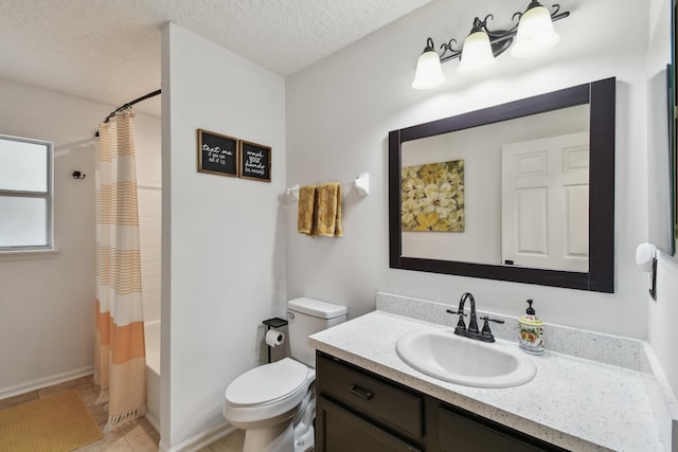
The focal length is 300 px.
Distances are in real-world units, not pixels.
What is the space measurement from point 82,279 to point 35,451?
4.32ft

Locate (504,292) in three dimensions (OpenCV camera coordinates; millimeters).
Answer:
(733, 295, 1307)

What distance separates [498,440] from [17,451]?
2567 mm

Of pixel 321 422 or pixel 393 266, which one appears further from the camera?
pixel 393 266

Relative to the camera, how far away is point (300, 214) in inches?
80.4

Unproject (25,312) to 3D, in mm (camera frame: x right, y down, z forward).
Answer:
(-2488, 691, 2348)

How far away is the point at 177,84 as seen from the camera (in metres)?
1.67

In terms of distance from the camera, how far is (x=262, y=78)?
215 centimetres

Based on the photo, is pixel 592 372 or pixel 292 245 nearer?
pixel 592 372

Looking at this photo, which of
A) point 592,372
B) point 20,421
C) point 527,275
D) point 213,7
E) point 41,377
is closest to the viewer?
point 592,372

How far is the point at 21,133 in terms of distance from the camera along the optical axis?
2.32m

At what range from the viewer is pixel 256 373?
1691 mm

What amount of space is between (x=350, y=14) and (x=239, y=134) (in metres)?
0.99

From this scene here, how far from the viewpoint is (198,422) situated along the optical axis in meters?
1.77

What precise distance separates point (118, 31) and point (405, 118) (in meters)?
1.72

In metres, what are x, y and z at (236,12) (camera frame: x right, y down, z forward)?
(-0.54, -1.14, 1.57)

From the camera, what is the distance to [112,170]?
84.8 inches

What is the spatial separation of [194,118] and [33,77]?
1612mm

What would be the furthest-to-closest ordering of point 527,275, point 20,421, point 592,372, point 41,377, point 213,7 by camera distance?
1. point 41,377
2. point 20,421
3. point 213,7
4. point 527,275
5. point 592,372

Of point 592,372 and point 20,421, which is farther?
point 20,421

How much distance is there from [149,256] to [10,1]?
2005 mm

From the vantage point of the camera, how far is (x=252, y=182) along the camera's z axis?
209 centimetres

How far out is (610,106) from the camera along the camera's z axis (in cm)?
106
